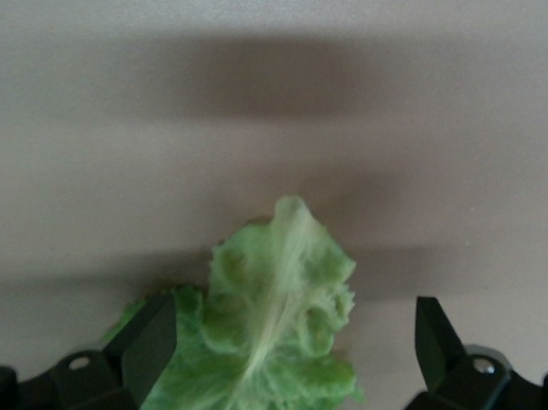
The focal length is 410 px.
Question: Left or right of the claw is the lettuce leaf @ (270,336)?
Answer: left

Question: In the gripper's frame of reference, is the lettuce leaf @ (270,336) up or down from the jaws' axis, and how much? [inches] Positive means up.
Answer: -0.4

